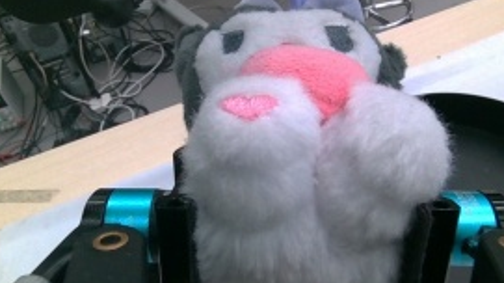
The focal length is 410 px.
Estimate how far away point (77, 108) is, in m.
1.35
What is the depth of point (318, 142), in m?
0.08
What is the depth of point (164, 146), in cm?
34.3
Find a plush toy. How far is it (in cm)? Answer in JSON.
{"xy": [317, 151], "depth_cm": 7.5}
